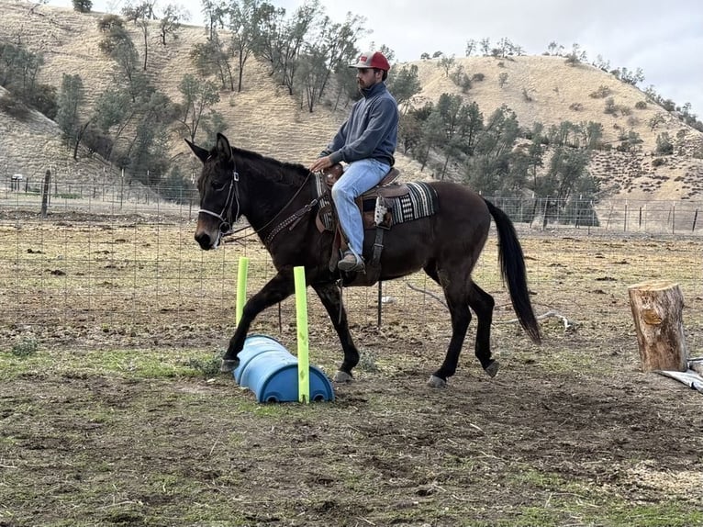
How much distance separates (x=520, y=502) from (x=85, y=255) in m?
14.7

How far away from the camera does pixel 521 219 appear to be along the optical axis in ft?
112

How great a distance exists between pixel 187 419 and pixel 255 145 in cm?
6220

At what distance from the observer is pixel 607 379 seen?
7.31m

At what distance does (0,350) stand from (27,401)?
84.6 inches

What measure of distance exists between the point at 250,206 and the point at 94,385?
212cm

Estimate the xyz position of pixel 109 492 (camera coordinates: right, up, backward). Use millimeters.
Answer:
(-1341, -1270, -3924)

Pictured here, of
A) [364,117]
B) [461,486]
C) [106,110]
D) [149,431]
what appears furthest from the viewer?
[106,110]

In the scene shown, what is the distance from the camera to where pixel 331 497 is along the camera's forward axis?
13.0ft

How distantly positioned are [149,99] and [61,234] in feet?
177

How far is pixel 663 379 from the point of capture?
7281mm

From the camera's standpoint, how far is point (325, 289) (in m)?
6.67

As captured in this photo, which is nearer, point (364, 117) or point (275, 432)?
point (275, 432)

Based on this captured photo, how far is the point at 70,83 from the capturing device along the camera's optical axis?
6184 centimetres

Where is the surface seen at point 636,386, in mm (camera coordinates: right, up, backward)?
(2832, -1218, -7031)

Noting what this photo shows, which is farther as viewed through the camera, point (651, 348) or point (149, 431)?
point (651, 348)

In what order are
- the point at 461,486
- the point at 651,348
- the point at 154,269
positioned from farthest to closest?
the point at 154,269, the point at 651,348, the point at 461,486

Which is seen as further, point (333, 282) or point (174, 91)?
point (174, 91)

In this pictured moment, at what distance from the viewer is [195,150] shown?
20.0 ft

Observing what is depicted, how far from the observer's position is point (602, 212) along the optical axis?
5812cm

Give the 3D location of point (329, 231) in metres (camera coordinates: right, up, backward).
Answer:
(-0.20, 0.28, -6.32)

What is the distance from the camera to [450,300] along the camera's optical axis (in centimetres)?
686

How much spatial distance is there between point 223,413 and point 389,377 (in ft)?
6.77
